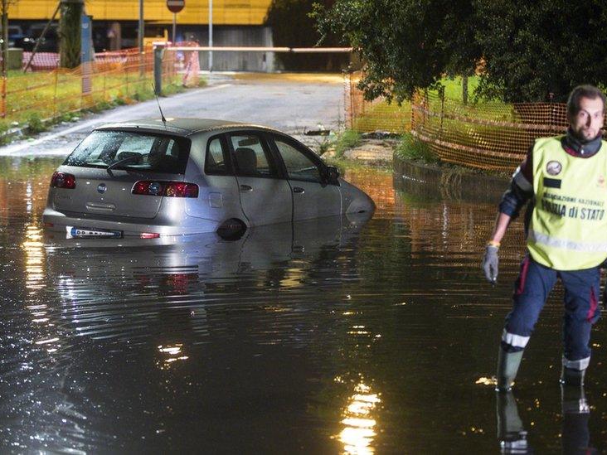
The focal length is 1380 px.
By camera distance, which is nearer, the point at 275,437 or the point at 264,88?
the point at 275,437

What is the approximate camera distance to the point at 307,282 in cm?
1101

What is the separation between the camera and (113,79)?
3724 centimetres

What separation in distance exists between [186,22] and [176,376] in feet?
215

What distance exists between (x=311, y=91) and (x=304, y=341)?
109 ft

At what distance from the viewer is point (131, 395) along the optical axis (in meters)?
7.14

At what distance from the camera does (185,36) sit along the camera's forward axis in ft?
247

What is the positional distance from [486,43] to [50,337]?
12.3 m

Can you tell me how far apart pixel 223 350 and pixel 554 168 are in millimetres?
2539

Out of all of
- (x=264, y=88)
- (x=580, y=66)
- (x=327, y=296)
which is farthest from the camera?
(x=264, y=88)

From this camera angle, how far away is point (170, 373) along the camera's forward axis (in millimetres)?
7661

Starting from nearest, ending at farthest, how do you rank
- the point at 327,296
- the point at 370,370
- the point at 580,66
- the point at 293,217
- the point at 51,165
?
the point at 370,370 < the point at 327,296 < the point at 293,217 < the point at 580,66 < the point at 51,165

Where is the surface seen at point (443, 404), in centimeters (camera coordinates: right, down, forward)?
(71, 90, 694)

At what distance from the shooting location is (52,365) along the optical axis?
7.86m

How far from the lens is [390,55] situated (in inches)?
854

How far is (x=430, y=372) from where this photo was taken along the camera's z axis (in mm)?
7685

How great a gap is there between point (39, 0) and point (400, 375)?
67.7 meters

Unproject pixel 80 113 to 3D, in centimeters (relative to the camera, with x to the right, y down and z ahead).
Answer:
(-518, -263, 3199)

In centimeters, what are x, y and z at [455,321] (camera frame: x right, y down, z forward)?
(102, 64, 926)

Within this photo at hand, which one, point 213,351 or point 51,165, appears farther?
point 51,165

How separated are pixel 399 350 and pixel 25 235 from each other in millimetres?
6560

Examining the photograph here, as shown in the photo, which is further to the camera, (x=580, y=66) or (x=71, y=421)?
(x=580, y=66)

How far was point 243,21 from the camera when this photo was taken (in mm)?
71808
